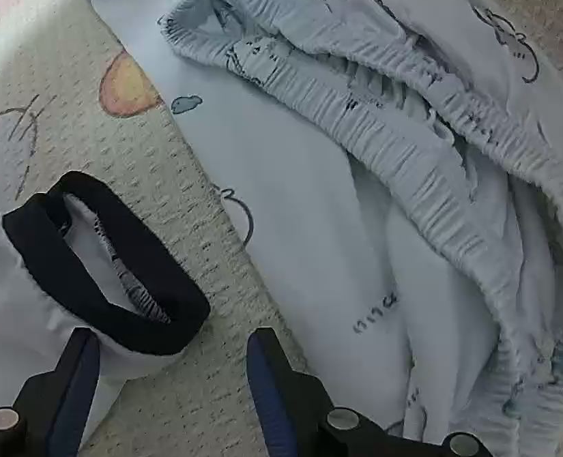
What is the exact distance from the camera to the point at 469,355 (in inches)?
4.16

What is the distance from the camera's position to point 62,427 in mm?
74

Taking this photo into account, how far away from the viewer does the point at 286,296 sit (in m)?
0.134

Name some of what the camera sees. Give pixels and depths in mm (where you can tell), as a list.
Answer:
- crumpled pale blue printed garment [381,110]: 133 mm
- dark navy ribbed cuff [109,267]

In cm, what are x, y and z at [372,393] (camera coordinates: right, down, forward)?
(2.9, 4.8, 11.7)

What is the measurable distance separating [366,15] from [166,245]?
117 millimetres

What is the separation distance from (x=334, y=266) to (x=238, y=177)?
47 mm

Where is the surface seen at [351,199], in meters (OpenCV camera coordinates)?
(0.023, -0.009, 0.135)

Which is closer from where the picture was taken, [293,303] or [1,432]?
[1,432]

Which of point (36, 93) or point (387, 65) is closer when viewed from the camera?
point (387, 65)

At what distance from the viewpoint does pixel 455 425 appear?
0.103 m

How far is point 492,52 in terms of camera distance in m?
0.125

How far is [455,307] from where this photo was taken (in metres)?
0.109

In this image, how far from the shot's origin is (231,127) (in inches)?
6.11

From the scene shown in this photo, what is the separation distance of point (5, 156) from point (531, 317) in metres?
0.246

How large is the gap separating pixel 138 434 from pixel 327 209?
0.101m

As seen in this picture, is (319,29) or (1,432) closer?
(1,432)

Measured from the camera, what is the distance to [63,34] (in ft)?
0.706
